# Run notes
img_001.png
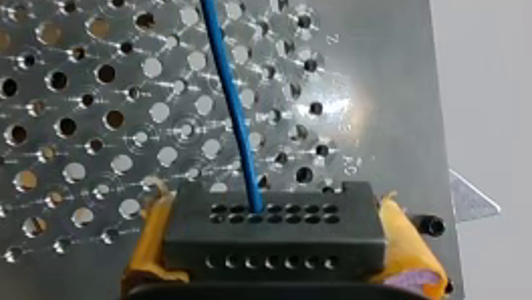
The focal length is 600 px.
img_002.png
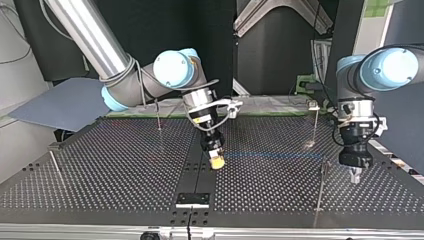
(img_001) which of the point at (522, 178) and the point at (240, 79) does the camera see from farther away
The point at (522, 178) sits farther back.
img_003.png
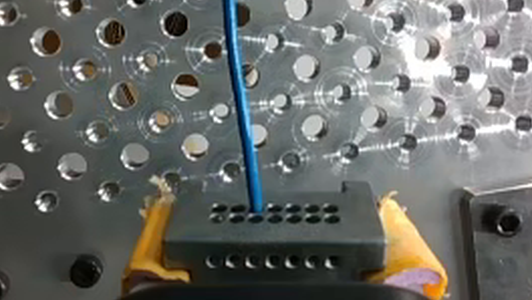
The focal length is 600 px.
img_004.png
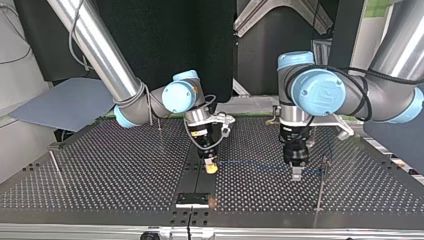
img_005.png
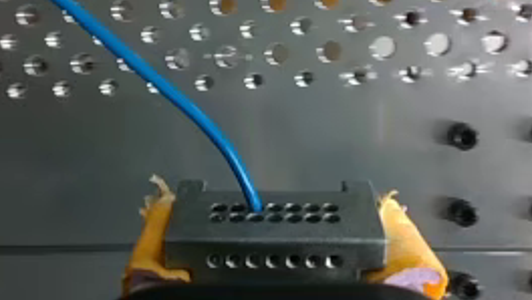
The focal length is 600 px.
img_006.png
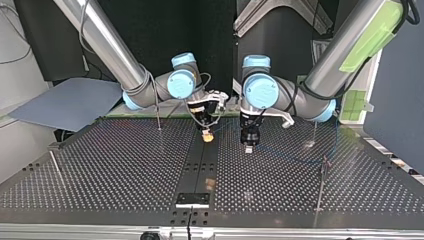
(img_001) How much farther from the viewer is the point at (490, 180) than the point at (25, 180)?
Something like 6.2 centimetres.
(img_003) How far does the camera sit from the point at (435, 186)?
20.8 centimetres.
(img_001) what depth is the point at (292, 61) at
27.5 centimetres.
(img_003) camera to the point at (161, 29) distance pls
About 19.1 centimetres from the camera.
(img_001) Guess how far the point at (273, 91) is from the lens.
Its depth is about 27.5 centimetres.
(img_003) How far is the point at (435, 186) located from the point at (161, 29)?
Just about 10.6 centimetres.
